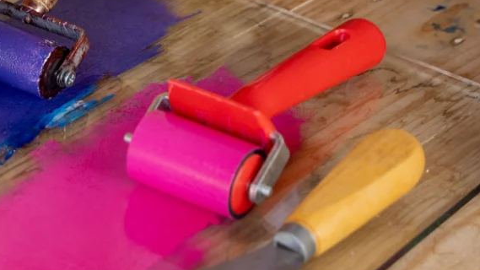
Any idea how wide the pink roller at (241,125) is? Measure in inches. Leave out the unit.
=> 2.7
